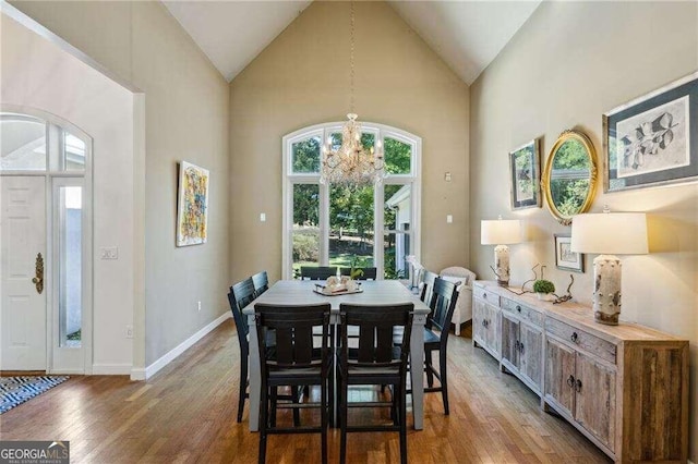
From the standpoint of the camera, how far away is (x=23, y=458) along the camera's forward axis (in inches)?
94.9

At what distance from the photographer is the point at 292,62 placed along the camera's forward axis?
240 inches

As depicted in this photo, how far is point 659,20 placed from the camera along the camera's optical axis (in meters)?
2.41

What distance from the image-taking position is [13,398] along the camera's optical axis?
3.17 metres

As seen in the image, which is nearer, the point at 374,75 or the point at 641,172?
the point at 641,172

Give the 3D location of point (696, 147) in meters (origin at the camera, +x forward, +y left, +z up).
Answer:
(2.15, -1.98, 0.48)

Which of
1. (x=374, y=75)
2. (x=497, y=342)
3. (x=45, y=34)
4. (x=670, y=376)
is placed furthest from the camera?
(x=374, y=75)

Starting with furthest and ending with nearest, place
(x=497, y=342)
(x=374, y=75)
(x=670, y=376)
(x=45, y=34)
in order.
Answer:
(x=374, y=75)
(x=497, y=342)
(x=45, y=34)
(x=670, y=376)

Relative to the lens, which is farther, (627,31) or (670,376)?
(627,31)

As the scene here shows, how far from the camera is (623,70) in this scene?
2.74 metres

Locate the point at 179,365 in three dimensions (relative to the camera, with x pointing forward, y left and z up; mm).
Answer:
(3990, 1798, -1417)

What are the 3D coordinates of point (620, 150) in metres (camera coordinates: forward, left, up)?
(2.77, -1.99, 0.60)

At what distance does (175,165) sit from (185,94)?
952 mm

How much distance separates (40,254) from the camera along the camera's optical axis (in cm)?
374

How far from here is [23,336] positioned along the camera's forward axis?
3770mm

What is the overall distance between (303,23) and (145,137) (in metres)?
3.66

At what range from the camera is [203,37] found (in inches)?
188

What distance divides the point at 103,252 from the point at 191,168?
139 cm

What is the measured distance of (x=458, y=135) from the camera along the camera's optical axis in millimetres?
6172

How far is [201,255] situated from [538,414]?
417 cm

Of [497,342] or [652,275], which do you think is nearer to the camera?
[652,275]

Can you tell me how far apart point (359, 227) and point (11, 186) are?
4.39 metres

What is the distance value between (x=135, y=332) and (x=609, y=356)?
3848mm
